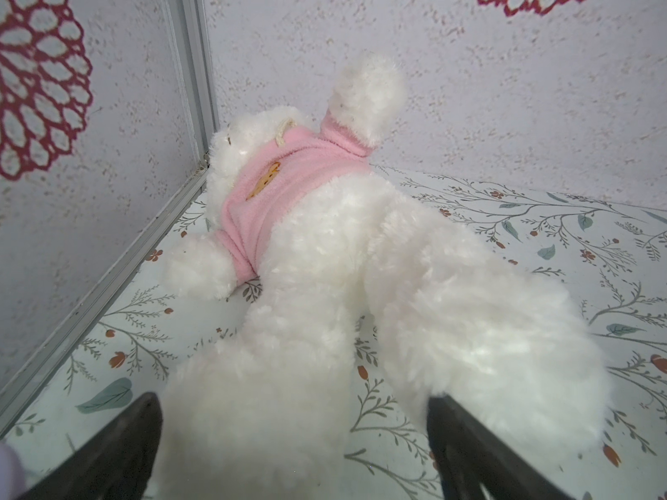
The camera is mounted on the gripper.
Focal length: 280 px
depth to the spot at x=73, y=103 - 22.3 centimetres
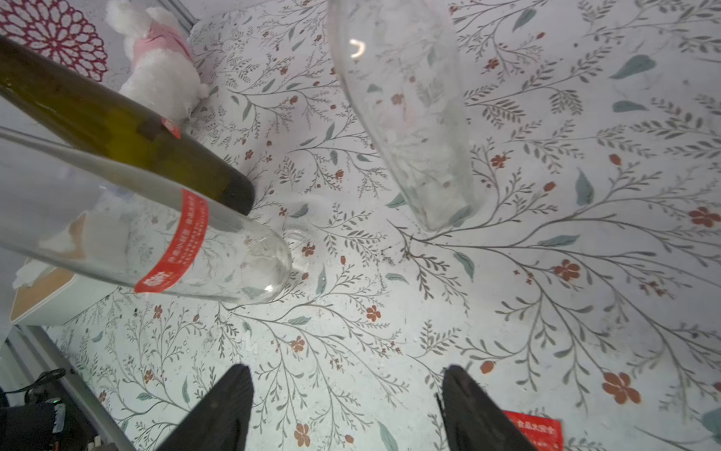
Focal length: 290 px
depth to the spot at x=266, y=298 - 31.6 centimetres
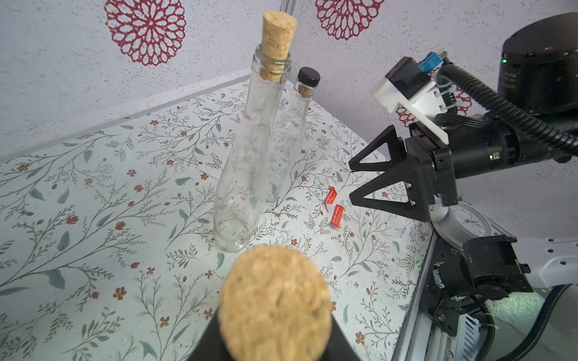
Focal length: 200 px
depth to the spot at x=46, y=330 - 26.1 centimetres
